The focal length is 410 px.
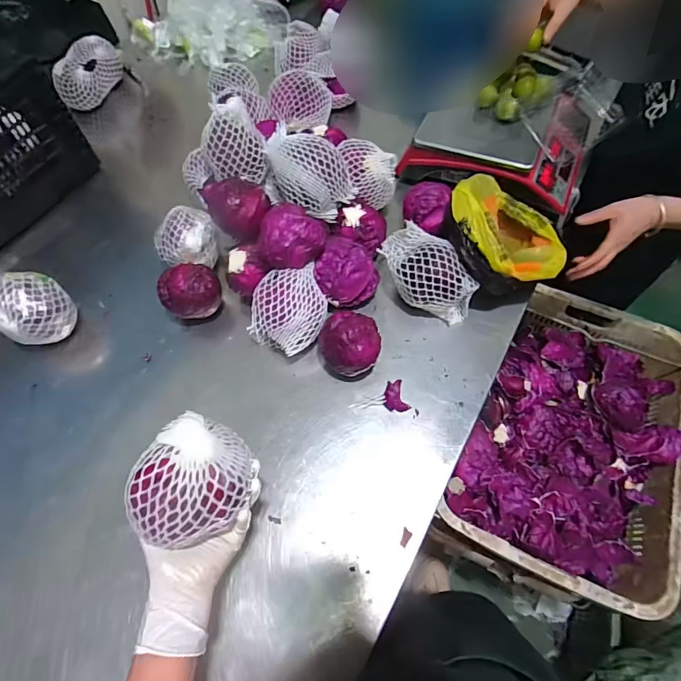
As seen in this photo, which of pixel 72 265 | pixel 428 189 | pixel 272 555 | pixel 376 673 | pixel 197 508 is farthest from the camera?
pixel 72 265

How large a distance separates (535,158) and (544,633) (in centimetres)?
120.8

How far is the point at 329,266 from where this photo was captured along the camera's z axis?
2.089ft

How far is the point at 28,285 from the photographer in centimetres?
61.4

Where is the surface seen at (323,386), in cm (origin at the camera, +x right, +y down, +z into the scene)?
(-2.7, 7.1, 63.9)

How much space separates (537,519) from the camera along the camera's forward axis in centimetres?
77.5

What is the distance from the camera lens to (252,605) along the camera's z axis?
500 mm

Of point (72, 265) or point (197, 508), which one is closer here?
point (197, 508)

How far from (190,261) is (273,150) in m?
0.223

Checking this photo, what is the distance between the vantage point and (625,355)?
1.006 metres

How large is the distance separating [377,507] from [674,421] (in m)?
0.756

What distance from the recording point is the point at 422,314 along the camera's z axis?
2.308 ft

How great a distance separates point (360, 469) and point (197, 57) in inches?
43.01

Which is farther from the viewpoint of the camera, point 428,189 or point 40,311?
point 428,189

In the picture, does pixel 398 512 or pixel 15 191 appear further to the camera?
pixel 15 191

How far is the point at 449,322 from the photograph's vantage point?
0.677m

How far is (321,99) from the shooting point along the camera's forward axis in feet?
2.855

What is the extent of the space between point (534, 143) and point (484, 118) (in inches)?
4.43

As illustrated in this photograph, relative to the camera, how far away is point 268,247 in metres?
0.592

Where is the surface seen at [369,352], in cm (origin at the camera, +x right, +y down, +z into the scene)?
(4.1, 1.7, 58.5)

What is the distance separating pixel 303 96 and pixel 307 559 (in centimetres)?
85.0

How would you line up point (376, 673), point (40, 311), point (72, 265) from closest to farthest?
point (376, 673), point (40, 311), point (72, 265)

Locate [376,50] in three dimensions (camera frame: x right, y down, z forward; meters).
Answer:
(0.079, -0.637, 0.896)
